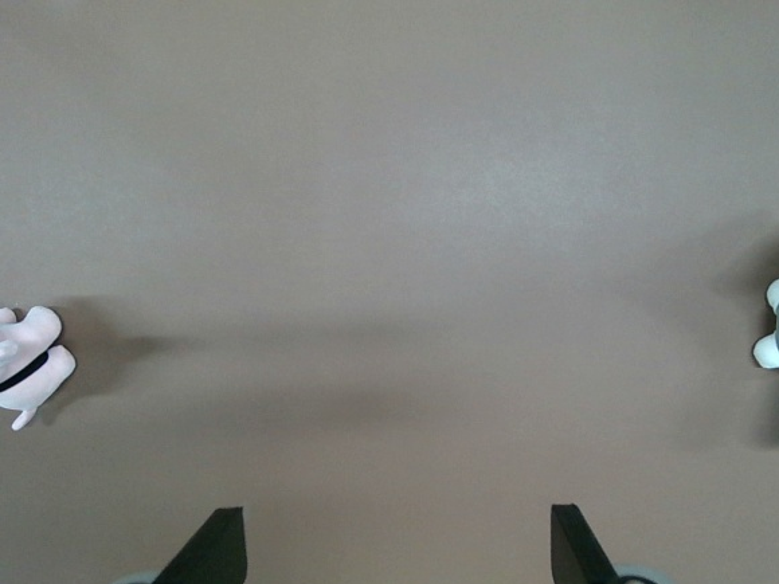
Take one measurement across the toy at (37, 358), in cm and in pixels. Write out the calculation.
Actual size: about 12.1 cm
Opposite edges: (37, 306), (37, 408)
Size in pixels = 408 - 306 = 102 px
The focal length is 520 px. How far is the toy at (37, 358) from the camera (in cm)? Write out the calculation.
Distance = focal length * actual size / size in pixels = 520 * 12.1 / 102 = 61.7 cm
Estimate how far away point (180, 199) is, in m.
0.609
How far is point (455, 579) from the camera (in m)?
0.679
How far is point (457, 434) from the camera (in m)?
0.649
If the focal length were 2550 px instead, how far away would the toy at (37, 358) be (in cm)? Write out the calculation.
Distance = focal length * actual size / size in pixels = 2550 * 12.1 / 102 = 302.5 cm
